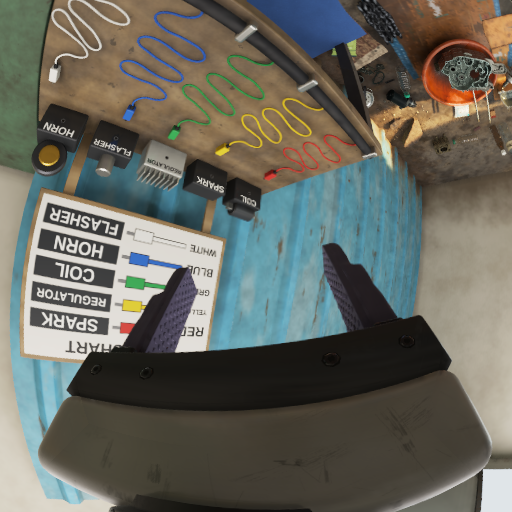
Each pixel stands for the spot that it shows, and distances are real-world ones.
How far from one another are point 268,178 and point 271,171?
0.82 inches

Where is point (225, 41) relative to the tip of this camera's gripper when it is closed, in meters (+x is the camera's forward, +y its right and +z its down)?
(0.062, -0.036, -0.263)

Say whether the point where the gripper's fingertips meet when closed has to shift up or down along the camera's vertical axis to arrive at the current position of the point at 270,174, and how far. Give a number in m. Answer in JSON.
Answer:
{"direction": "up", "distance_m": 0.184}

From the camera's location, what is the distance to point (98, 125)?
0.334m

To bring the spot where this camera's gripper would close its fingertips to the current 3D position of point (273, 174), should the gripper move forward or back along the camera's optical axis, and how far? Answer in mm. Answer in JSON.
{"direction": "forward", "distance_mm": 358}

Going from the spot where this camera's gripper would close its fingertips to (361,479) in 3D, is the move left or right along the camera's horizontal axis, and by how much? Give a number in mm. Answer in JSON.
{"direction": "right", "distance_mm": 18}

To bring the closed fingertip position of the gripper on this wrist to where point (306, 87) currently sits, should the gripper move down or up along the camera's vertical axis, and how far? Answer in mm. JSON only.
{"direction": "up", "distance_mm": 226}

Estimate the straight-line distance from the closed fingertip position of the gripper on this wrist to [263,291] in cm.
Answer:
62.5

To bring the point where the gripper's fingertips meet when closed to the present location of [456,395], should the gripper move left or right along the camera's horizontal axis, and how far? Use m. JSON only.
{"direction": "right", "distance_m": 0.042}

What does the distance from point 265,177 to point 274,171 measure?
0.027m

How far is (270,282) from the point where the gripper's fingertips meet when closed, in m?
0.639

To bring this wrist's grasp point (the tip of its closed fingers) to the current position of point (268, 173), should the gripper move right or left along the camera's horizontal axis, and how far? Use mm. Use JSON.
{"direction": "right", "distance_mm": 27}

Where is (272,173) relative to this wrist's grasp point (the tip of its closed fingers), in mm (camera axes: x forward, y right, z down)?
(357, 35, -185)

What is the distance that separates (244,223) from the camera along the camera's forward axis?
0.687 meters

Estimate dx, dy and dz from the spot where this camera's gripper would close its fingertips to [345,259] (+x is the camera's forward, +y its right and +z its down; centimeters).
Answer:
(-3.0, 4.6, -0.7)

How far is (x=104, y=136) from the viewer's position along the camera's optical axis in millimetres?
342

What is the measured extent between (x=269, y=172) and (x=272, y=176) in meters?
0.011

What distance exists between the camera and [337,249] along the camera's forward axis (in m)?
0.133

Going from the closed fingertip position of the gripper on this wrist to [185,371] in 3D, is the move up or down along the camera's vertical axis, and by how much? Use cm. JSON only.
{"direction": "down", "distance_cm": 2.2}

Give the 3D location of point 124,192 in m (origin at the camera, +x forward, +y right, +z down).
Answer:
(0.500, -0.301, -0.145)
